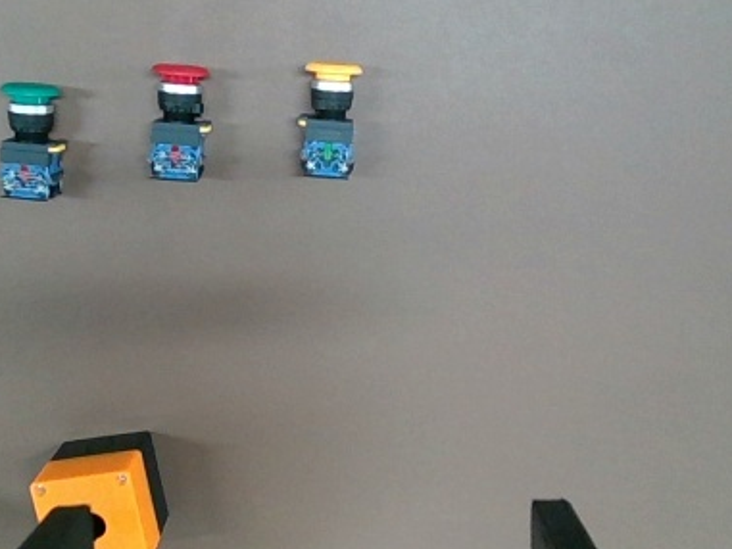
Q1. Which direction along each gripper axis, and how far, to get the fingertips on the red-capped button at pixel 179,73? Reply in plain English.
A1. In gripper coordinates, the offset from the fingertips to the red-capped button at pixel 179,73 is 10.7 cm to the left, 13.4 cm up and 34.8 cm forward.

